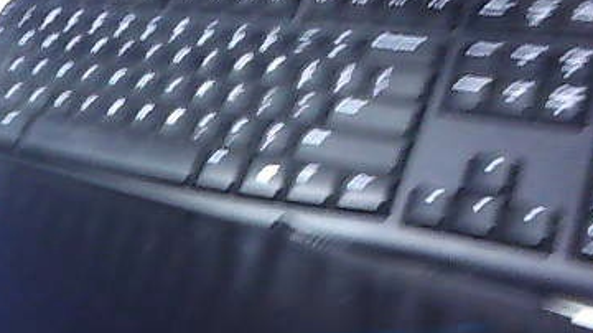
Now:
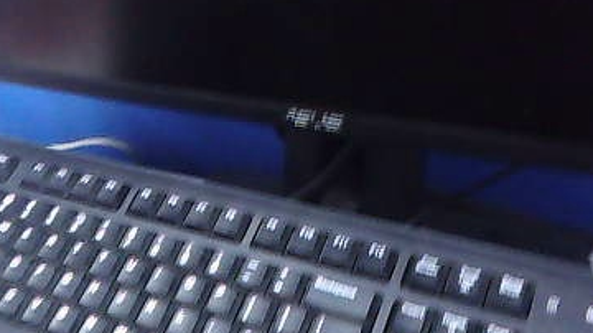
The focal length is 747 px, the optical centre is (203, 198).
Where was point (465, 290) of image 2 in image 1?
[537, 23]
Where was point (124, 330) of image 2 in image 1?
[178, 114]
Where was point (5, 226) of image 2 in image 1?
[52, 39]
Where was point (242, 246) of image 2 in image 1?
[296, 20]
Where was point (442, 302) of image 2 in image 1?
[513, 38]
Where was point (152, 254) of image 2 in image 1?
[202, 42]
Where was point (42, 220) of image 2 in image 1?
[89, 27]
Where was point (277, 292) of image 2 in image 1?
[334, 56]
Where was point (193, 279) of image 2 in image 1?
[246, 58]
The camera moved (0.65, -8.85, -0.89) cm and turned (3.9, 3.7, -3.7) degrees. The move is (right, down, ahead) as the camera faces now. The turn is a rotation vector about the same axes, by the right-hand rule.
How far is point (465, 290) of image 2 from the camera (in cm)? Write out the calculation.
In image 1: (537, 23)
Lens distortion: small
Corrected for the turn = (537, 23) rotated by (-3.9, -3.7, 3.7) degrees = (485, 99)
Shift in y = 99 - 290 = -191 px
Pixels from centre = 99 - 198 = -99 px
Depth = (focal length * move down - pixels from centre * move ahead) / shift = (747 * (-8.85) - (-99) * (-0.89)) / (-191) = (-6610.95 - 88.11) / (-191) = -6699.06 / (-191) = 35.1 cm
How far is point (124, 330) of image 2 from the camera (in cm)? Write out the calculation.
In image 1: (178, 114)
Lens distortion: small
Corrected for the turn = (178, 114) rotated by (-3.9, -3.7, 3.7) degrees = (134, 162)
Shift in y = 162 - 330 = -168 px
Pixels from centre = 162 - 198 = -36 px
Depth = (focal length * move down - pixels from centre * move ahead) / shift = (747 * (-8.85) - (-36) * (-0.89)) / (-168) = (-6610.95 - 32.04) / (-168) = -6642.99 / (-168) = 39.5 cm
